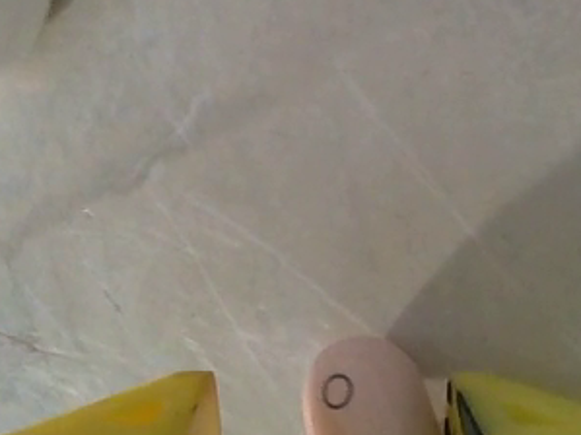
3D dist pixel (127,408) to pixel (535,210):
2.0 inches
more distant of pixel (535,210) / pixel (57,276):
pixel (57,276)
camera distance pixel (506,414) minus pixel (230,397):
-1.6 inches
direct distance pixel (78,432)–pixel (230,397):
1.7 inches
